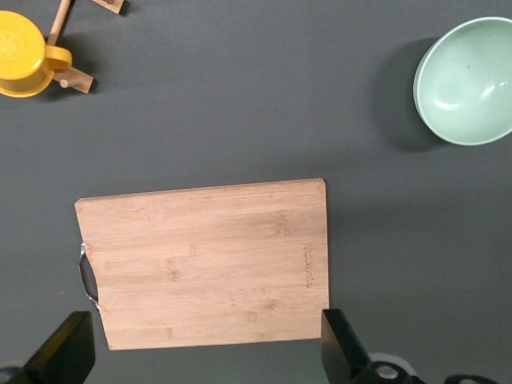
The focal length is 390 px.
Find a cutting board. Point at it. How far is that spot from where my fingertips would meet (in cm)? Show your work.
Where the fingertips would meet: at (208, 335), depth ≈ 16.4 cm
Cutting board: at (222, 264), depth ≈ 54.0 cm
Forward = object depth - fingertip depth = 54.0 - 16.4 = 37.6 cm
Right of the fingertips ≈ -0.5 cm
Down from the fingertips ≈ 4.4 cm
Distance = sqrt(forward^2 + right^2 + down^2) = sqrt(37.6^2 + (-0.5)^2 + 4.4^2) = 37.9 cm
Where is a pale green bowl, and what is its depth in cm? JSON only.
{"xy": [480, 77], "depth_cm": 45.9}
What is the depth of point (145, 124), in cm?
49.9
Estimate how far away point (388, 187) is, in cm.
51.2
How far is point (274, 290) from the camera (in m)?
0.550
